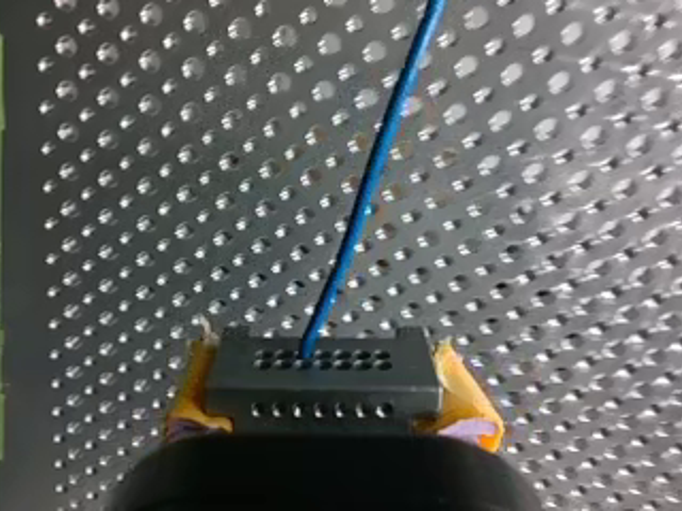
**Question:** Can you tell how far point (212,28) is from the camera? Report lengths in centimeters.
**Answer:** Somewhere near 28.6 centimeters.

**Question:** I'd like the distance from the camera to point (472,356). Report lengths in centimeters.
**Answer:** Its depth is about 33.5 centimeters.

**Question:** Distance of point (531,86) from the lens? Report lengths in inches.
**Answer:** 11.1 inches.

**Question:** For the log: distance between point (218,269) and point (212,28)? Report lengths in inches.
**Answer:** Straight line: 4.6 inches.

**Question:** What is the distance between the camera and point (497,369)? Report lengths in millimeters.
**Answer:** Somewhere near 336 millimeters.

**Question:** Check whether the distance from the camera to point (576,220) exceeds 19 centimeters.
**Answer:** yes

